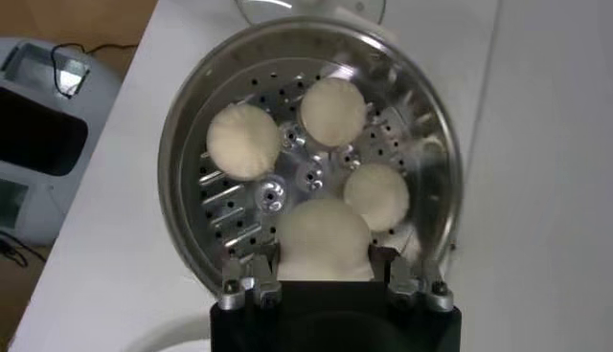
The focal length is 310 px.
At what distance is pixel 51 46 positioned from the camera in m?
0.934

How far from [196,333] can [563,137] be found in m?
0.758

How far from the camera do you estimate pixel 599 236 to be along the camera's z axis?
61.0 centimetres

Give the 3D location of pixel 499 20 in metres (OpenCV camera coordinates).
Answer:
(0.384, -0.318, 0.629)

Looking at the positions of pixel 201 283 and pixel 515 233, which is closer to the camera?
pixel 201 283

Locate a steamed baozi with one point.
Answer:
(324, 241)

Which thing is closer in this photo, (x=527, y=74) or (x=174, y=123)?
(x=174, y=123)

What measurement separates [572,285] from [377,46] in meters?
0.599

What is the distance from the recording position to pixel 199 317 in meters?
0.451

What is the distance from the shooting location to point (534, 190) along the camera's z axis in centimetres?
59.2

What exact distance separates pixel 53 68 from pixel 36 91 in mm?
83

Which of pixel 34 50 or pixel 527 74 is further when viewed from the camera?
pixel 34 50

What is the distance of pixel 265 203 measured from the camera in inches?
13.64

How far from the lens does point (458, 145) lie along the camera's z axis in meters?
0.328

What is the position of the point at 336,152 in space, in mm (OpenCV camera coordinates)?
(31, -29, 367)

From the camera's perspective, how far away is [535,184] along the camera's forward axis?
0.594 m

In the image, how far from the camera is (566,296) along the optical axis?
0.577 meters

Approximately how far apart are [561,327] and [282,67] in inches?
26.15
